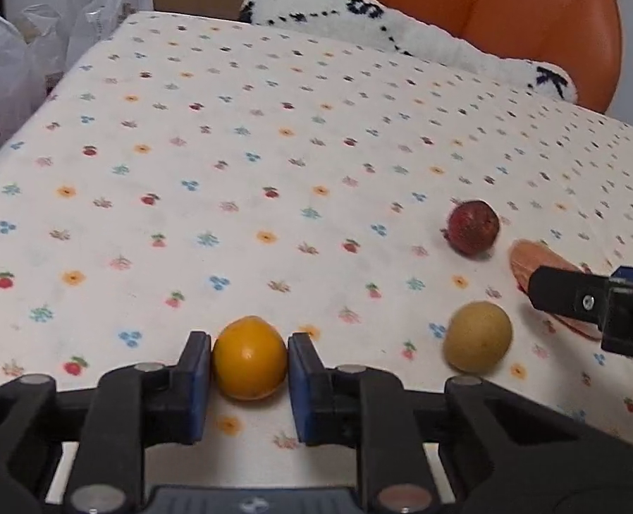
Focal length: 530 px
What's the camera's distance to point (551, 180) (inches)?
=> 13.0 inches
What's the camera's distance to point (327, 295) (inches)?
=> 8.1 inches
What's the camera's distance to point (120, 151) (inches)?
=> 9.3 inches
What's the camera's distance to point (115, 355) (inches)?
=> 6.4 inches
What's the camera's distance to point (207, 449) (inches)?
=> 5.9 inches
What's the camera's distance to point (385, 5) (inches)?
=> 28.4 inches
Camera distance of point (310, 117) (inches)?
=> 12.0 inches
